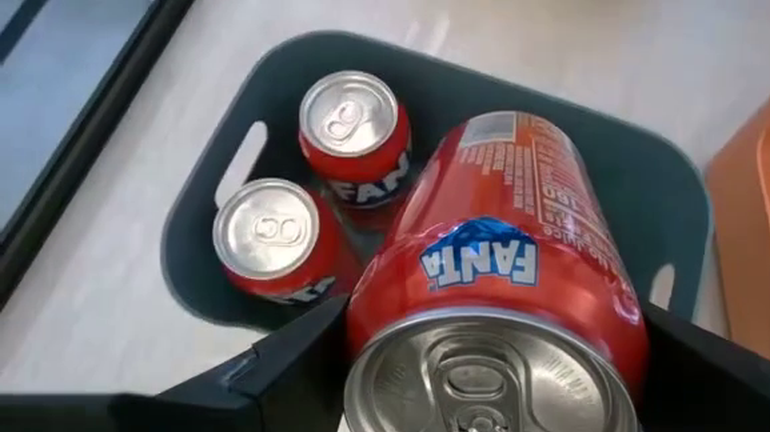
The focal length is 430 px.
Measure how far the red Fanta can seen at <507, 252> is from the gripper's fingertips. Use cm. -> approx. 3.4 cm
